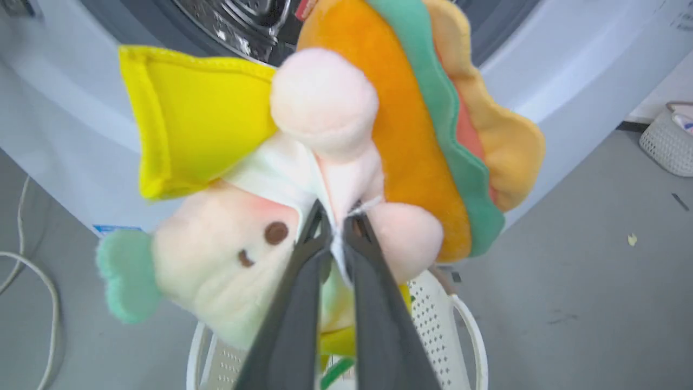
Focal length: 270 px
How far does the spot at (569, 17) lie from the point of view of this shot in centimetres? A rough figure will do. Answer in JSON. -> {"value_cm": 19}
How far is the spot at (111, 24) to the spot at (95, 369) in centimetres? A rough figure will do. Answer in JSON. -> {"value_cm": 48}
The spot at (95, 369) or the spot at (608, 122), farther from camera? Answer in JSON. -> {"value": "spot at (95, 369)"}
